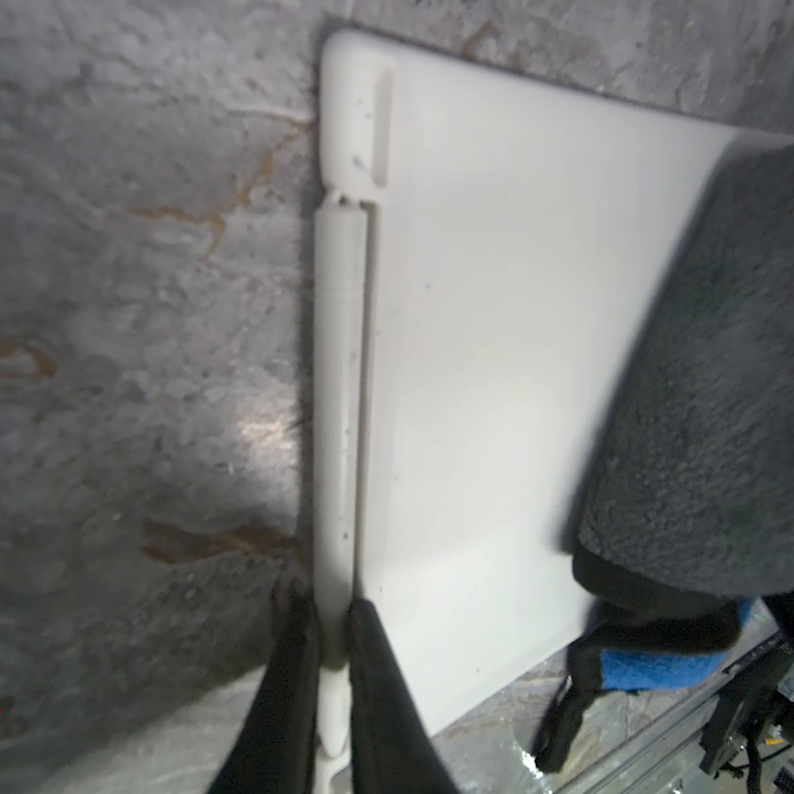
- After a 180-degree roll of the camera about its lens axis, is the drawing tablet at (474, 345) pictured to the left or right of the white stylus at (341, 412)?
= left
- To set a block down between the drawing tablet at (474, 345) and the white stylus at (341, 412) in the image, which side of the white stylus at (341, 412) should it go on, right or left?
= right
